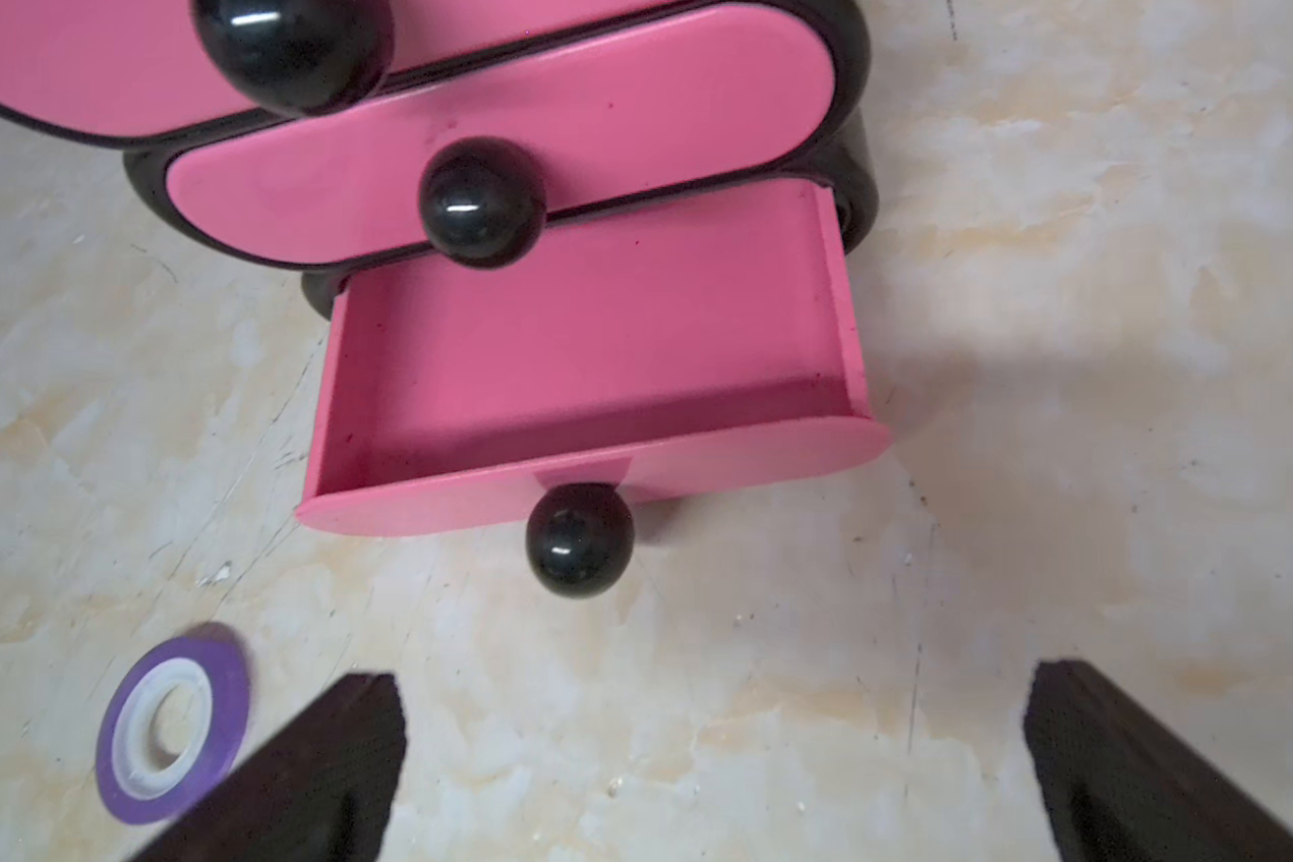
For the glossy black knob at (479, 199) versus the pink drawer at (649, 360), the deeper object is the pink drawer.
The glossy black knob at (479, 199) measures 1.2 inches across.
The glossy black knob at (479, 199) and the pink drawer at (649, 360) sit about 3.4 inches from each other.
